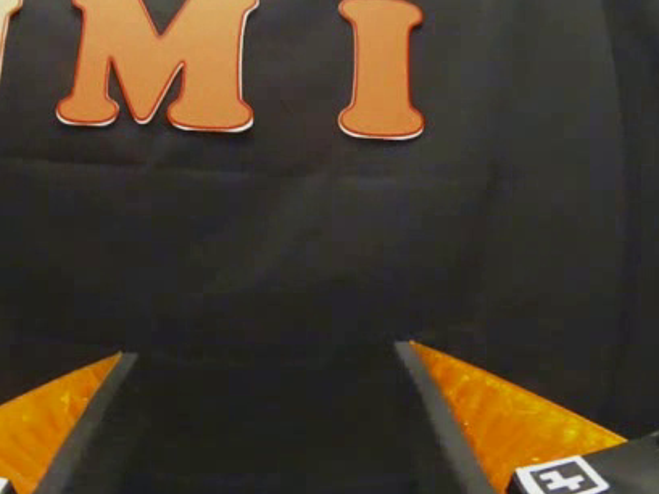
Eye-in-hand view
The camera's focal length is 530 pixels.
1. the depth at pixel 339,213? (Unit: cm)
It's 104.2 cm away.
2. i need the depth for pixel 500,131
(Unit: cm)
Depth: 107.0 cm.
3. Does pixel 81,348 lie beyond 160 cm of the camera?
No.
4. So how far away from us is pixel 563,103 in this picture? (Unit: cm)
Somewhere near 107.5 cm.
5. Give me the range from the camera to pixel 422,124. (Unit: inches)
Looks like 41.0 in.
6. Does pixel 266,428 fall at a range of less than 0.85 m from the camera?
No.
